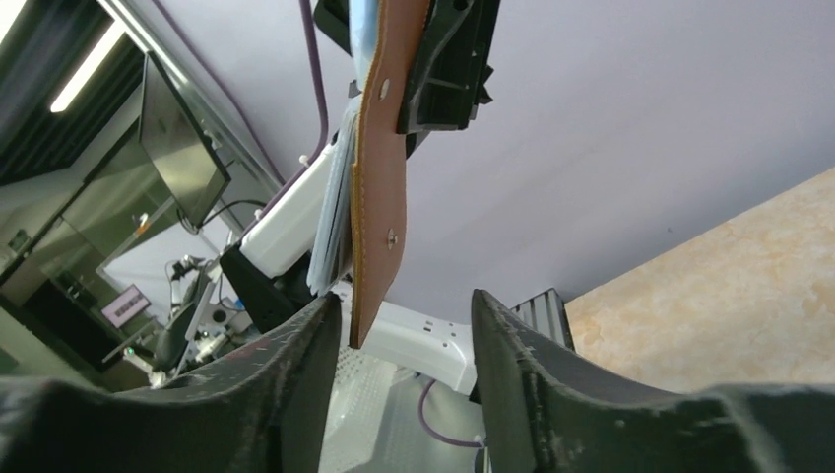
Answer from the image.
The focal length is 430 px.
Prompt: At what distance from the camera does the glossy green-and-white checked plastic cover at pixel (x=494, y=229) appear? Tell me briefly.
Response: The camera can't see the glossy green-and-white checked plastic cover from here.

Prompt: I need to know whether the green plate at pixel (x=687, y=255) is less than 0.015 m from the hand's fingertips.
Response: The camera can't see the green plate from here.

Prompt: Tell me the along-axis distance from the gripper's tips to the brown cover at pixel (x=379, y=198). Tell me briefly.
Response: 0.02 m from the fingertips.

